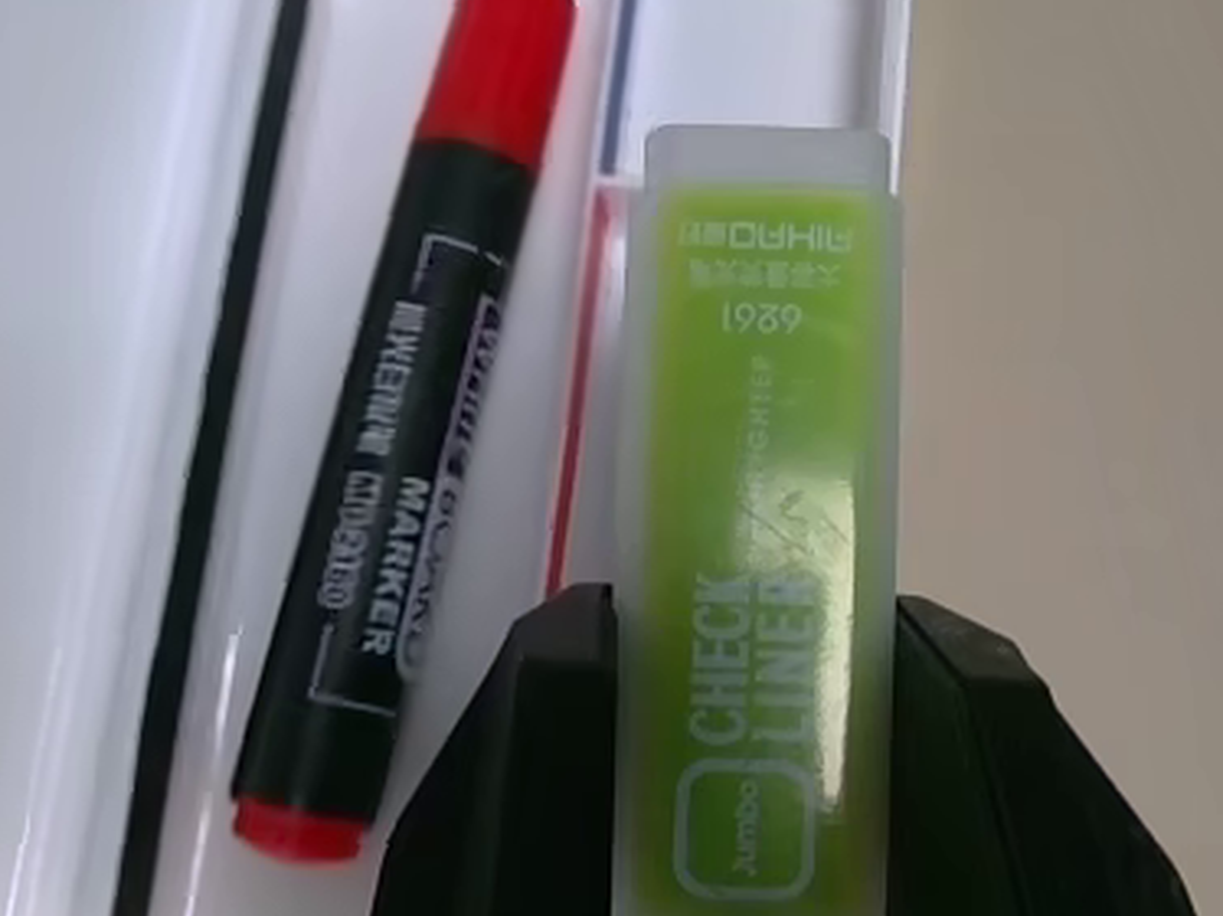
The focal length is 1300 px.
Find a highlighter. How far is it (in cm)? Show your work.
Location: (760, 567)
Edge pixels: (623, 630), (891, 636)
Size in the image = sqrt((891 - 623)**2 + (636 - 630)**2) = 268 px
Physical size ~ 2.2 cm
Distance from the camera = focal length * physical size / size in the image = 1300 * 2.2 / 268 = 10.7 cm
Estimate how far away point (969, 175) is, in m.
0.178
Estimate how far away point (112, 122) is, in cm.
16.5
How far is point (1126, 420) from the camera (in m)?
0.169
